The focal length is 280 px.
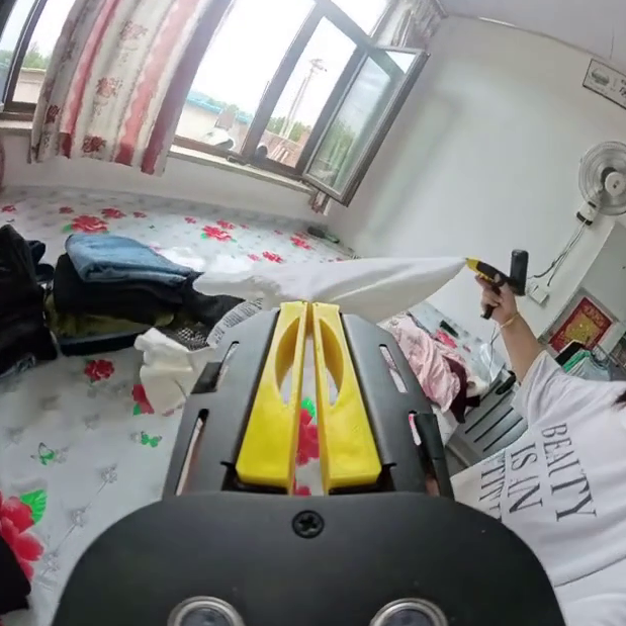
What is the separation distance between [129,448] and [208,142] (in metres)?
1.899

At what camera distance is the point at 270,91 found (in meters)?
1.633

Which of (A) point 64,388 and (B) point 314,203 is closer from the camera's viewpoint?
(A) point 64,388

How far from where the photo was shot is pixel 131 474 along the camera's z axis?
457mm

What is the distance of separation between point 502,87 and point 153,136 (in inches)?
92.26

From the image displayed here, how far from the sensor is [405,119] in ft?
6.281

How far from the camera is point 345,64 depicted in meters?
1.757

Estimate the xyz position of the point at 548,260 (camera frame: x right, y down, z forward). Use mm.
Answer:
(1595, -346, 1514)

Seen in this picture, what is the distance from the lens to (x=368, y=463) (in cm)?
6.5

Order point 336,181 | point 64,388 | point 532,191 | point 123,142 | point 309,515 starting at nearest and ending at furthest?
point 309,515
point 64,388
point 123,142
point 532,191
point 336,181

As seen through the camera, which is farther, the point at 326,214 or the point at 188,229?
the point at 326,214

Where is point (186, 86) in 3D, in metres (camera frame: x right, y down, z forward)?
(-0.647, -1.143, 1.085)

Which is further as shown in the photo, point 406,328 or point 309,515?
point 406,328

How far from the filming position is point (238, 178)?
1.754 meters

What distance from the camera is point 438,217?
1.962 meters

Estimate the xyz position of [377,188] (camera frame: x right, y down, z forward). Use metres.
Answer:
(0.541, -1.037, 2.209)

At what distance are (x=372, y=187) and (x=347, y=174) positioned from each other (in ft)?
0.920

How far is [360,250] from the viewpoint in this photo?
244.7cm

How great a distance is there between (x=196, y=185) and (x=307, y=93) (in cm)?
115.7

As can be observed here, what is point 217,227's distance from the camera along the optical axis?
5.384 feet

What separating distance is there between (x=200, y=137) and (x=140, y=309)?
1581 millimetres

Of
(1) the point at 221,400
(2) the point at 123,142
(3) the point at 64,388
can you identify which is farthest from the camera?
(2) the point at 123,142

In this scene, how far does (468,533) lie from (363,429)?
3.8cm
